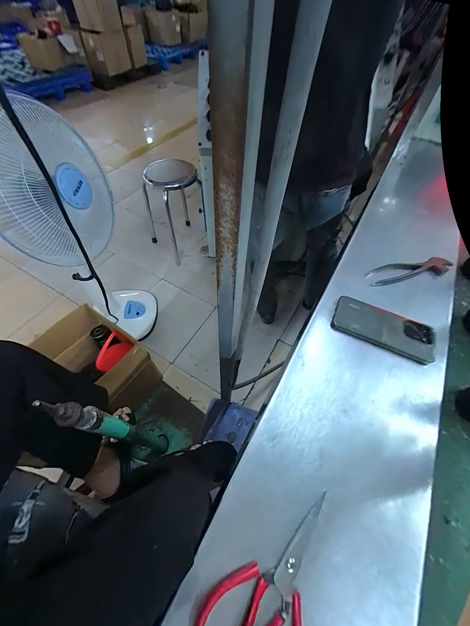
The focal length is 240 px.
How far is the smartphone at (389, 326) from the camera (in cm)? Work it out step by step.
Edges: (334, 308), (434, 349)
True size parallel to the image plane ~ 19.5 cm
Apparent size = sqrt((434 - 334)**2 + (349 - 308)**2) = 108 px
Distance = focal length * true size / apparent size = 240 * 19.5 / 108 = 43.3 cm
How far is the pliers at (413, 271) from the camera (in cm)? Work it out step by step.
Edges: (365, 277), (451, 262)
True size parallel to the image plane ~ 18.8 cm
Apparent size = sqrt((451 - 365)**2 + (277 - 262)**2) = 87 px
Distance = focal length * true size / apparent size = 240 * 18.8 / 87 = 51.9 cm
